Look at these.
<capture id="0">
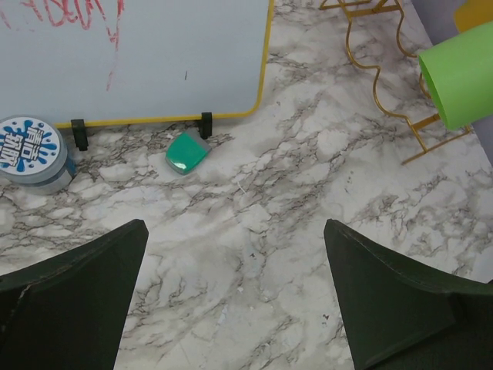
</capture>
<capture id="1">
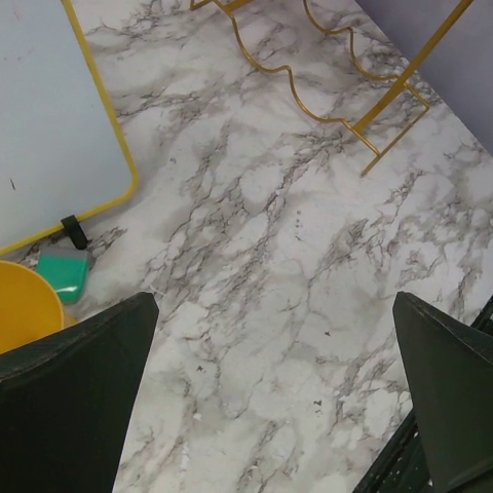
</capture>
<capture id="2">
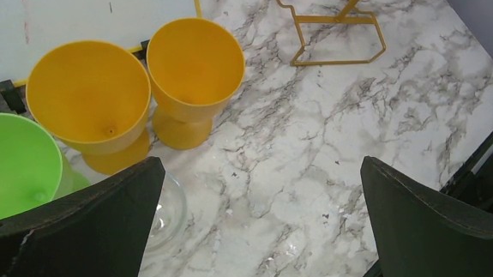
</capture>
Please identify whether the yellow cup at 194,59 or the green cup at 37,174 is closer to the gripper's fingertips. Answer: yellow cup
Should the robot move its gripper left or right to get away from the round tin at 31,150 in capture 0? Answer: right
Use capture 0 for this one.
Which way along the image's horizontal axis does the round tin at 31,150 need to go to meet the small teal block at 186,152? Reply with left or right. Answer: right
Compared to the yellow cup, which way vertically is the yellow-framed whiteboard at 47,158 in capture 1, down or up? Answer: up
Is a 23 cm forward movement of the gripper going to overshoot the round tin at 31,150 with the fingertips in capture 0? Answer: yes
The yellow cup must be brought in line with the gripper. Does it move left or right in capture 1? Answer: right
